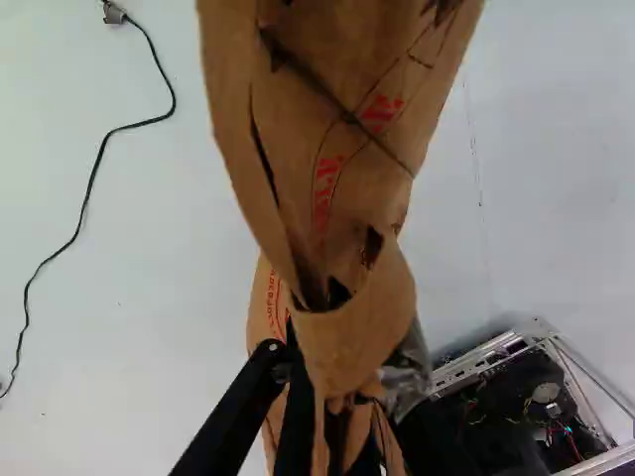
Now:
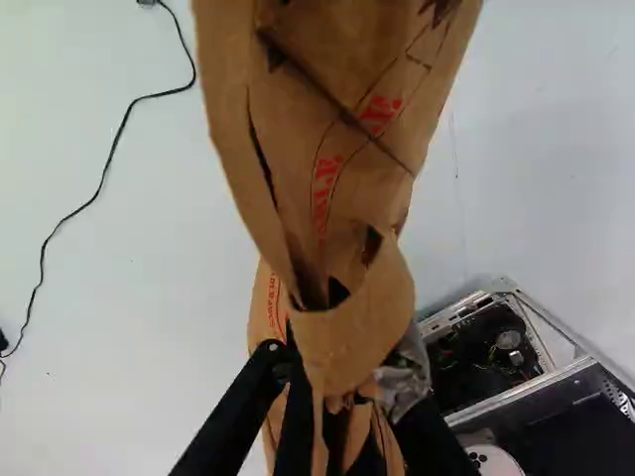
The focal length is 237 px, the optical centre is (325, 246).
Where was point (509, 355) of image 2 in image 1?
[546, 408]
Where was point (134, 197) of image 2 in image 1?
[117, 235]
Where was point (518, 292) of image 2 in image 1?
[556, 338]
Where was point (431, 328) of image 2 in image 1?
[455, 375]
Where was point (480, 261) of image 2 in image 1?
[509, 296]
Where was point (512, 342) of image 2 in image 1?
[550, 395]
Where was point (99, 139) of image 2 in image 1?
[76, 173]
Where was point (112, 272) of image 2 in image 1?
[100, 313]
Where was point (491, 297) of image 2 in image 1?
[524, 341]
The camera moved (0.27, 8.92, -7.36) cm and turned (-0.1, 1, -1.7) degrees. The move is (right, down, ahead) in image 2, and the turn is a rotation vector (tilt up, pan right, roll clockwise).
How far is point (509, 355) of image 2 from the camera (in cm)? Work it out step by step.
Same point in image 1: (546, 408)
Lens distortion: too large to triangulate
Estimated depth ≈ 54.3 cm
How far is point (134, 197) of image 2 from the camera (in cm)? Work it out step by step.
Same point in image 1: (117, 235)
Lens distortion: small
Corrected for the turn = (117, 235) rotated by (0.1, -1, 1.7) degrees = (110, 228)
Disparity in y = 228 - 197 = 31 px
Pixels from centre = 228 - 246 = -18 px
Depth = (focal length · move down - pixels from centre · move ahead) / disparity = (237 · 8.92 - (-18) · (-7.36)) / 31 = (2114.04 - 132.48) / 31 = 1981.56 / 31 = 63.9 cm
